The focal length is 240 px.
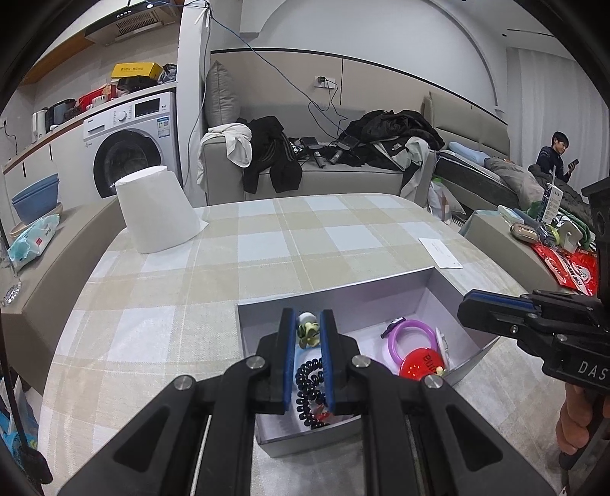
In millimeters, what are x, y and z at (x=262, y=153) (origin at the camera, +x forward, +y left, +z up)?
(1074, 211, 531)

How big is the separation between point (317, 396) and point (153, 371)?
14.5 cm

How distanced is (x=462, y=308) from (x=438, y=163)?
2212mm

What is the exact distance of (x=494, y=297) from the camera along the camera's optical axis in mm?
111

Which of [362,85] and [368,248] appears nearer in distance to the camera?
[368,248]

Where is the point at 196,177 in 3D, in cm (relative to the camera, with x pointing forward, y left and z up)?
(113.5, 59.7, 45.5)

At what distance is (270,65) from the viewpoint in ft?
4.10

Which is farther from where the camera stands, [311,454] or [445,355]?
[445,355]

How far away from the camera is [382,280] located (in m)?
0.18

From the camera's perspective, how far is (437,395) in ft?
0.19

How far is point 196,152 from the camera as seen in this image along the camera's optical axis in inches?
41.92

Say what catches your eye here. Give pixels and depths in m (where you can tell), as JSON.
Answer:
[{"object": "shallow silver box", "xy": [343, 284]}, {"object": "white paper roll", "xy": [156, 210], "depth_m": 0.290}, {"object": "white card", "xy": [440, 252], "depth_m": 0.344}, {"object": "small green-and-white ornament", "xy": [307, 331], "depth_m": 0.112}, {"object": "black spiral hair tie", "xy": [310, 393]}, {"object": "purple ring bracelet", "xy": [412, 340]}]

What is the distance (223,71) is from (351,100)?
41.42 inches

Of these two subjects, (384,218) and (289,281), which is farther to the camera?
(384,218)

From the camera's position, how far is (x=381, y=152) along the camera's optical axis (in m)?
1.24

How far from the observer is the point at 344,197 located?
52.6 cm

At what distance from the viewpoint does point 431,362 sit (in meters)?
0.16

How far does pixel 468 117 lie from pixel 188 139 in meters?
2.60
